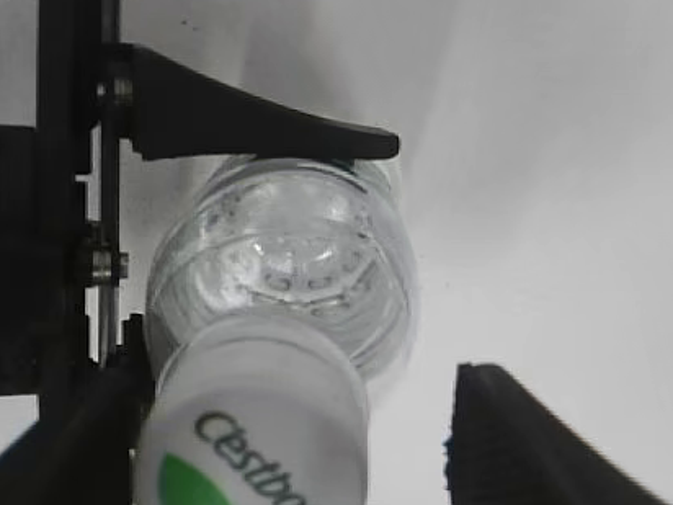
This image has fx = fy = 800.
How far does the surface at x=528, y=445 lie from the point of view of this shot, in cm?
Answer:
9.3 cm.
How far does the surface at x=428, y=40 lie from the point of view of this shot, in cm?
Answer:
25.0 cm.
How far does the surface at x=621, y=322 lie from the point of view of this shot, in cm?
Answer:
27.8 cm.
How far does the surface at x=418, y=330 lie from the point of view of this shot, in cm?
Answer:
28.0 cm.
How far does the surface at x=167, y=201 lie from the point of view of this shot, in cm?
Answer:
26.7 cm.
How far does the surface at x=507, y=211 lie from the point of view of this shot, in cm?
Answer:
26.7 cm.
